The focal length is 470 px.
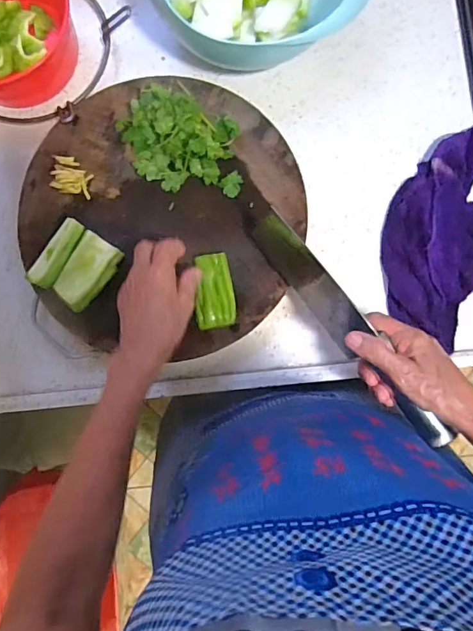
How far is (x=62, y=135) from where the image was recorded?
52.3 centimetres

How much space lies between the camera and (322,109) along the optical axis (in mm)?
573

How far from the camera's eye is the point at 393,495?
274 millimetres

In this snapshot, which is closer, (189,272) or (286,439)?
(286,439)

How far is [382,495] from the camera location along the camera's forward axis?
0.903 ft

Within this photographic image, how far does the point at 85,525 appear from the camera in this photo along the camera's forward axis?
34.2 cm

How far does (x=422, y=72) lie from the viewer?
57.4 centimetres

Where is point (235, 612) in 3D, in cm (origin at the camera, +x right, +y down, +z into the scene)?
(-0.1, 12.9, 21.4)

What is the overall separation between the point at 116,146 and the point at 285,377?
327mm

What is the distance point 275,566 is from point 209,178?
0.392 m

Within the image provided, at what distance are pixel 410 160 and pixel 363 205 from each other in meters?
0.082

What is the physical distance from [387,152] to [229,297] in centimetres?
27.2

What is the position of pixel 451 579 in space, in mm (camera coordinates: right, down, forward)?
(94, 115, 218)

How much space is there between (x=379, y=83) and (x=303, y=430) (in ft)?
1.462

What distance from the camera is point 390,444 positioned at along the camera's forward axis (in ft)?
1.169

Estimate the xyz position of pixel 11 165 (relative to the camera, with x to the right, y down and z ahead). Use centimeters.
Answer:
(-28.1, -18.7, 56.7)

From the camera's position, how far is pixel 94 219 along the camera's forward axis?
52.5cm

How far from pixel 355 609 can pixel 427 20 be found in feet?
2.084

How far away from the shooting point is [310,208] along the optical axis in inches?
22.40

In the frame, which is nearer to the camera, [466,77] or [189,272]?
[189,272]

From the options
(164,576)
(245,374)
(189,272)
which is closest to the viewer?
(164,576)

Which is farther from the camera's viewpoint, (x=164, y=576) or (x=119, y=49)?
(x=119, y=49)

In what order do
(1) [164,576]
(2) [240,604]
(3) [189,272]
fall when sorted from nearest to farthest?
(2) [240,604] < (1) [164,576] < (3) [189,272]
